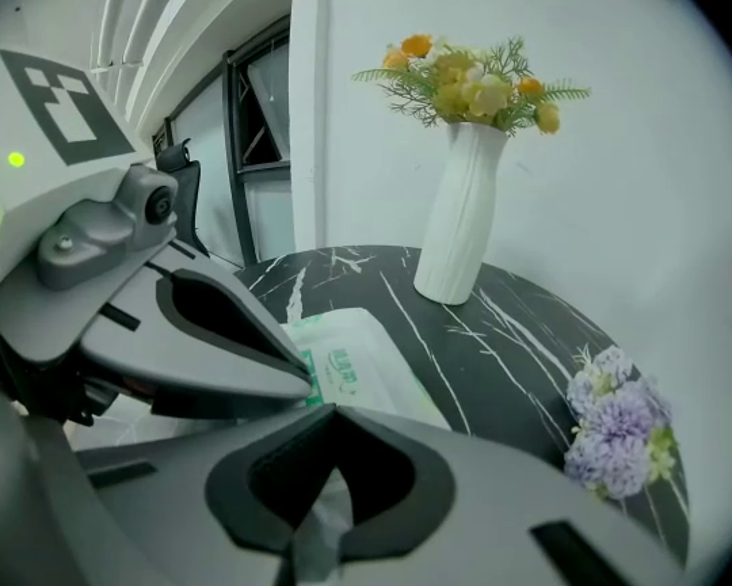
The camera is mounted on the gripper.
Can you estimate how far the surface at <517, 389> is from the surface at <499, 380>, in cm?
roughly 2.2 centimetres
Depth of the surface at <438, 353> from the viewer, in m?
roughly 0.216 metres
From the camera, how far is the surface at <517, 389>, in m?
roughly 0.177 metres
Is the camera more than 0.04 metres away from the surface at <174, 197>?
yes
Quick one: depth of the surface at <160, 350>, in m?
roughly 0.047 metres
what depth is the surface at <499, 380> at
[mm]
roughly 188 millimetres
